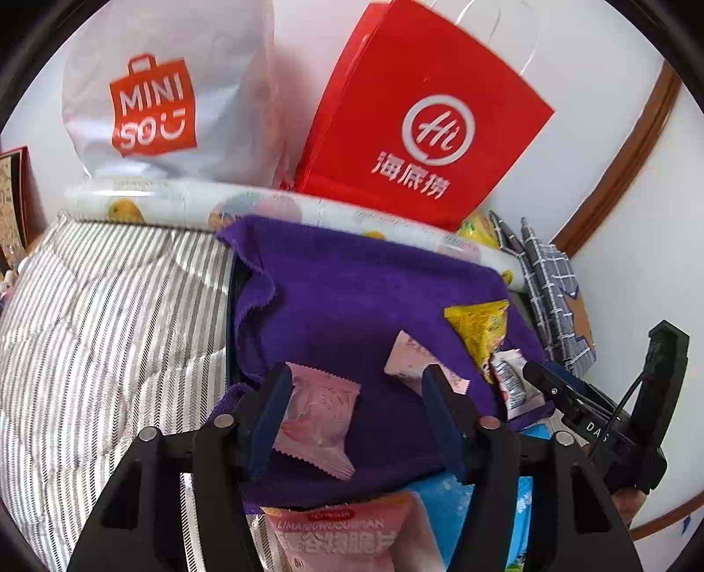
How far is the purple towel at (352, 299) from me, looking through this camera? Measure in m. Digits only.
0.245
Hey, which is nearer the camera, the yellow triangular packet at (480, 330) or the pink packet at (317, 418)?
pink packet
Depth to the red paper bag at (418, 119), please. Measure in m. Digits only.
0.229
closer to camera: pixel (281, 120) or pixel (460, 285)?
pixel (281, 120)
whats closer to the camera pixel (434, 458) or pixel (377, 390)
pixel (434, 458)
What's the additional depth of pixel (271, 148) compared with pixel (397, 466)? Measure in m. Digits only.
0.106
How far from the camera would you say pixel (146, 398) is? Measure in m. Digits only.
0.124
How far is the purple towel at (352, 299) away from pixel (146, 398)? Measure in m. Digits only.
0.187
